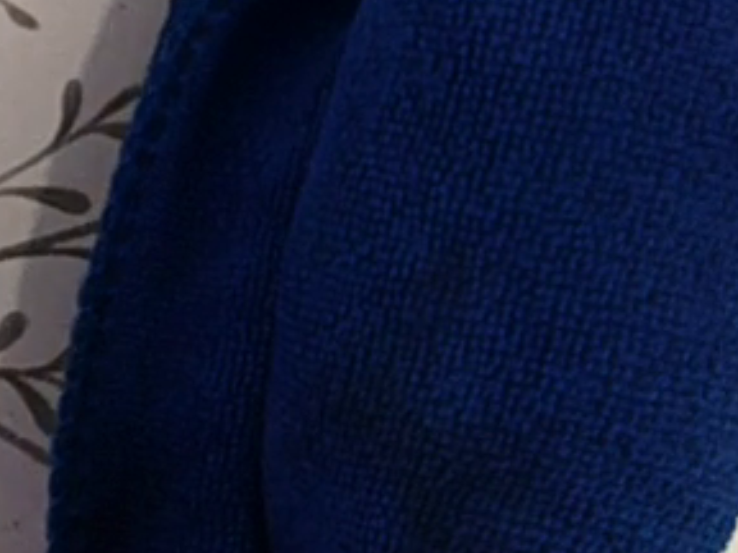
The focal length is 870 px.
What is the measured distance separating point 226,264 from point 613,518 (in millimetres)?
57

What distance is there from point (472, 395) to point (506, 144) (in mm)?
22

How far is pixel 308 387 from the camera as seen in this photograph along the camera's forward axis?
3.25 inches

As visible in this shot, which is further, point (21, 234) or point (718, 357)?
point (21, 234)

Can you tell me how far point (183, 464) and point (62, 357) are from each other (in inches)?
0.80

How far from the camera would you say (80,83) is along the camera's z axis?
0.108 meters

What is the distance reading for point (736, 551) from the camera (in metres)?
0.160

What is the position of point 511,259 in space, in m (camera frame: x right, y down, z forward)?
(0.012, -0.001, 0.074)

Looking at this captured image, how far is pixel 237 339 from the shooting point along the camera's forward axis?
0.341 feet

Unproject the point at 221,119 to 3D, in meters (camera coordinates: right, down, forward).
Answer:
(-0.019, -0.020, 0.109)

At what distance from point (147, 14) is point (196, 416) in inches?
2.10

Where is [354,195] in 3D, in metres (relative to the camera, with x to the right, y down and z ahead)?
(-0.001, -0.007, 0.080)

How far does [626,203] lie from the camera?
0.235ft

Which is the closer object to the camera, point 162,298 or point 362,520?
point 362,520

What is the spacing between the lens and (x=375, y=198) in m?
0.079

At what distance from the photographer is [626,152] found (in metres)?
0.072

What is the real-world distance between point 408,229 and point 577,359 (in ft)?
0.062

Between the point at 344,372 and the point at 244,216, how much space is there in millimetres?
35

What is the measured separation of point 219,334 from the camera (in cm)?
10.4

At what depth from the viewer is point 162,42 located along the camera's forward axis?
0.355 feet
